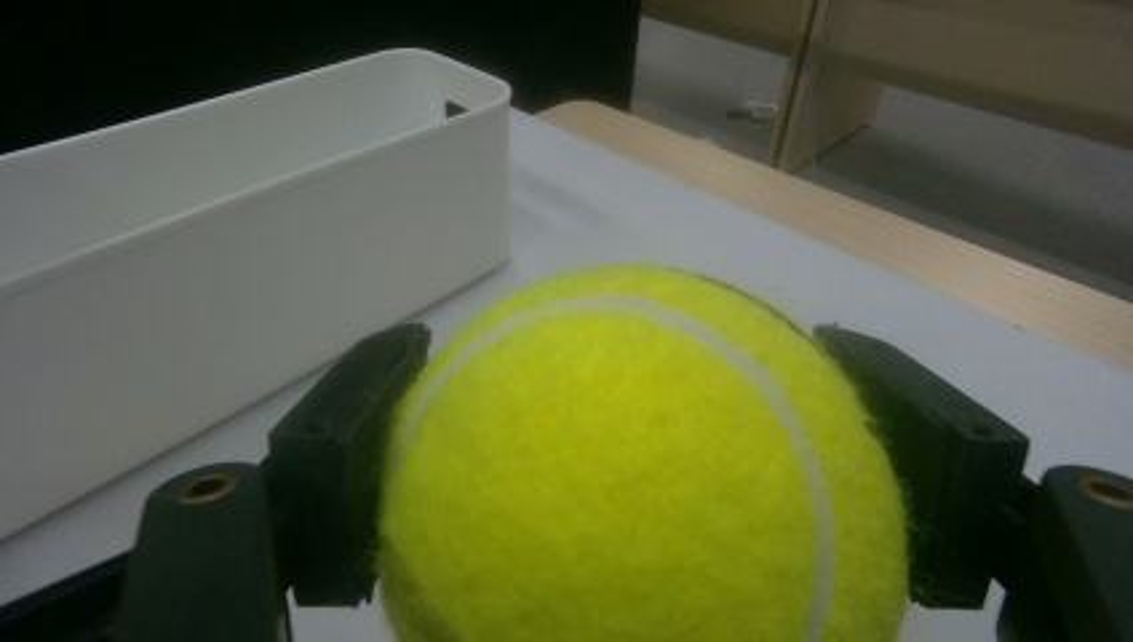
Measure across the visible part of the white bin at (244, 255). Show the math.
Real size ≈ 12.8 cm
Opposite edges: (149, 118), (292, 381)
Apparent size = √((292 - 149)² + (381 - 118)²) = 299 px
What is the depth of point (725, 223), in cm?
35.6
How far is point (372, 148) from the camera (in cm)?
22.4
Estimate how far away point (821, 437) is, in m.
0.055
